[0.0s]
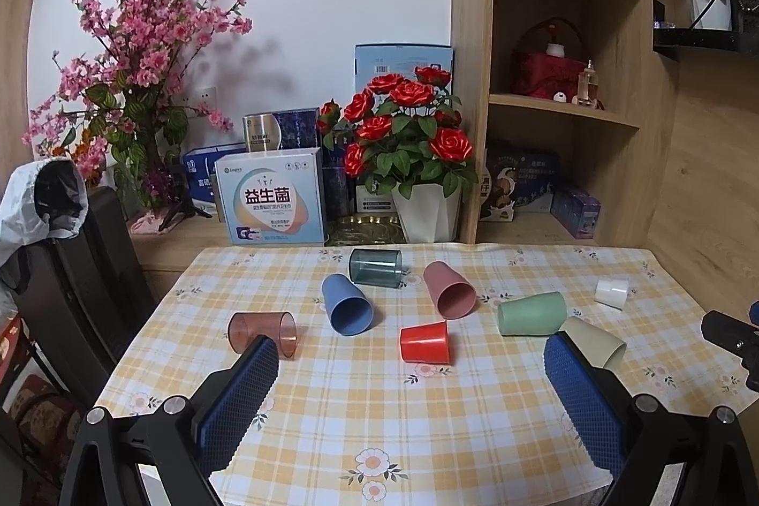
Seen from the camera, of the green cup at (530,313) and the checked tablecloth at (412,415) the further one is the green cup.
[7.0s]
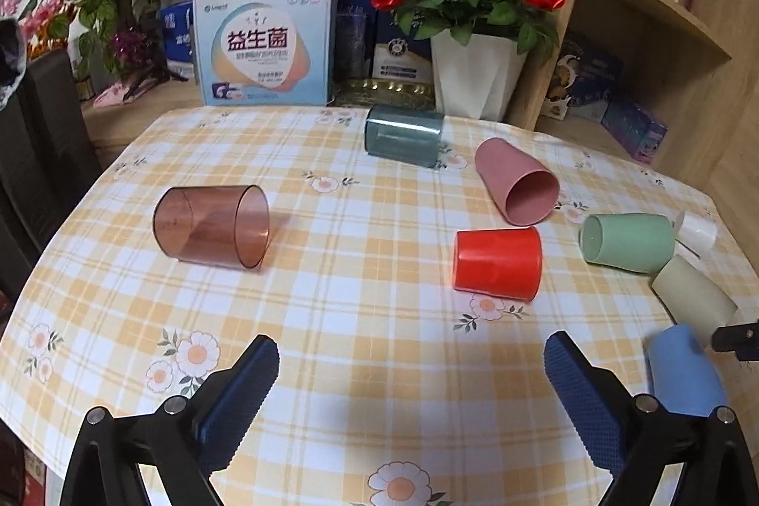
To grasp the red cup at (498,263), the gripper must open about 7.1 centimetres.
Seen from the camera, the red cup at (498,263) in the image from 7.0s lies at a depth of 24.8 centimetres.
